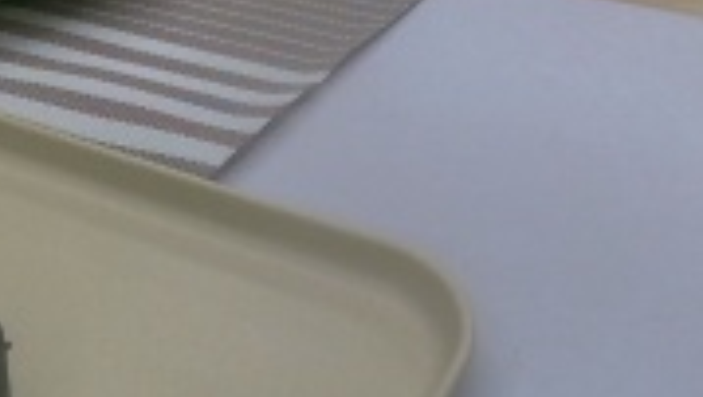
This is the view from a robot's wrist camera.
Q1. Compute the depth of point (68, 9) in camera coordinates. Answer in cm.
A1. 36.0 centimetres

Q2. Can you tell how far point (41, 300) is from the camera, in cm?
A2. 20.8 centimetres

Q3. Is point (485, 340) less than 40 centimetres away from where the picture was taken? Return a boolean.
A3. True

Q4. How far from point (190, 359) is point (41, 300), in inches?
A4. 1.7 inches

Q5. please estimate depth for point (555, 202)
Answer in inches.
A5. 10.2 inches

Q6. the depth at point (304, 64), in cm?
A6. 32.2 centimetres

